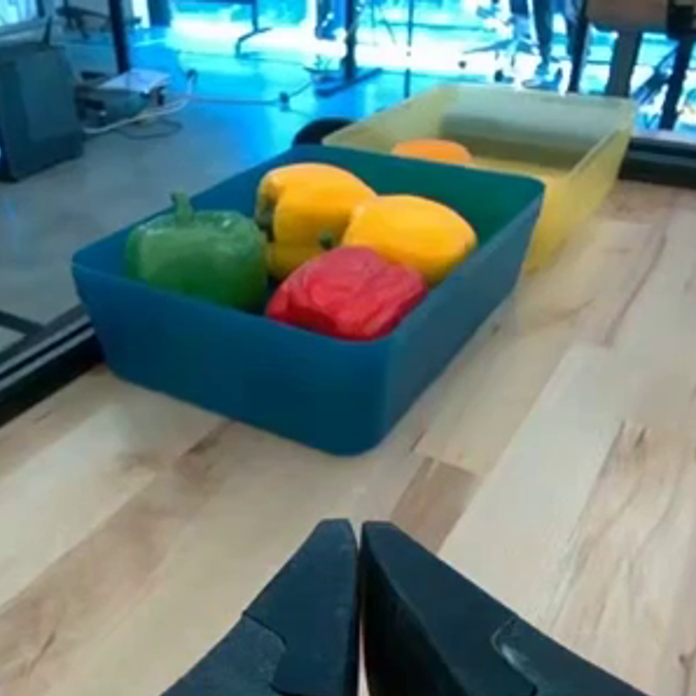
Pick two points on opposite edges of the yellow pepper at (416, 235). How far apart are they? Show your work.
True size ≈ 6.6 cm
Edge pixels: (359, 208), (464, 259)
Apparent size = √((464 − 359)² + (259 − 208)²) = 117 px
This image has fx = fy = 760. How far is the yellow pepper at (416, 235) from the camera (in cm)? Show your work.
Distance from the camera = focal length × true size ÷ apparent size = 760 × 6.6 ÷ 117 = 42.9 cm
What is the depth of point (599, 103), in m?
0.69
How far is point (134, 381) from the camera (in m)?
0.42
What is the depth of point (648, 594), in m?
0.29
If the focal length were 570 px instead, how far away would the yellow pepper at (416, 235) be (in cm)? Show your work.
Distance from the camera = focal length × true size ÷ apparent size = 570 × 6.6 ÷ 117 = 32.2 cm
